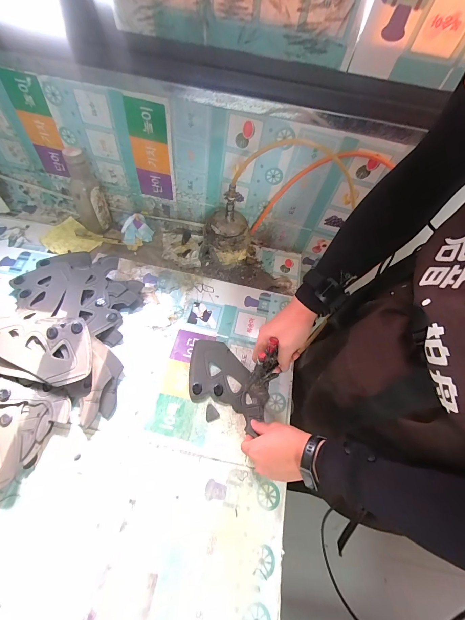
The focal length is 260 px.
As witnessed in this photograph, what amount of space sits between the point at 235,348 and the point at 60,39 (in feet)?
2.163

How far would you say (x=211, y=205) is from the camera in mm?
698

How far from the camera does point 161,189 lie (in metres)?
0.689

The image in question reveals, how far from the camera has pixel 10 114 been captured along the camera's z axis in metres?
0.609

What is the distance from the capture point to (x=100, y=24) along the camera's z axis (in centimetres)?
43.5

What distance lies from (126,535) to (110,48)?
0.818m

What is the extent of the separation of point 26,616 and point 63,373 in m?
0.330

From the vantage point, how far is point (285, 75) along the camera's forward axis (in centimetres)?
45.9

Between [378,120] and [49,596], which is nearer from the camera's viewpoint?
[49,596]

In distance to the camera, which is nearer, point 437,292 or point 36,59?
point 437,292

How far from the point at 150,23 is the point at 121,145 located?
229mm

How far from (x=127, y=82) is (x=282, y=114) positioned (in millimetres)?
308

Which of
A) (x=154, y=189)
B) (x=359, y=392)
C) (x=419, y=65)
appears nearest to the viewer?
(x=359, y=392)

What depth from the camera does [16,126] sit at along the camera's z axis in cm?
62.8

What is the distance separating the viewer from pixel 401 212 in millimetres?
362

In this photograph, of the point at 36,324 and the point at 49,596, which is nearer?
the point at 49,596

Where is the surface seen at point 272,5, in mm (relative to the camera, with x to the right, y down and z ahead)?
(60, -459, 399)

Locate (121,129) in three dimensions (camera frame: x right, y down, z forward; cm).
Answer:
(-24.1, -39.3, 57.4)

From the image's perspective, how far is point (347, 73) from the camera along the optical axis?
0.442 meters

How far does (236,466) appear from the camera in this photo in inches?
18.55

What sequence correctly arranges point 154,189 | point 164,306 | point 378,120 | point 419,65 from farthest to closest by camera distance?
point 154,189 → point 164,306 → point 378,120 → point 419,65

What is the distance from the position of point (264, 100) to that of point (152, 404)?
0.613 metres

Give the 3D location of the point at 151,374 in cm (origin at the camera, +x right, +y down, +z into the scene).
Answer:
(-16.7, 13.3, 54.3)
